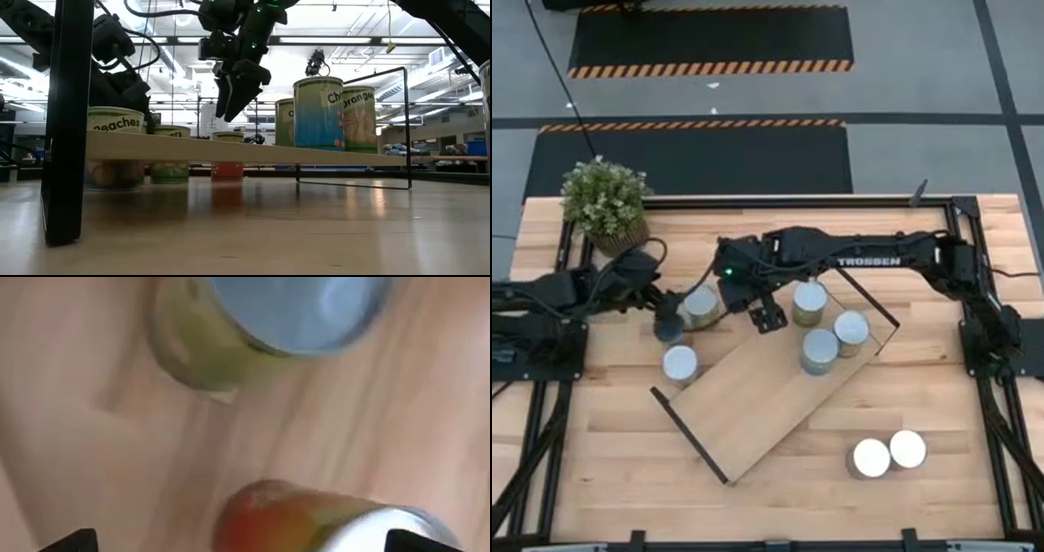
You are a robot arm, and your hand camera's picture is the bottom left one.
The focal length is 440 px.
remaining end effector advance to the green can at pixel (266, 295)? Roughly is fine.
5cm in the pointing direction.
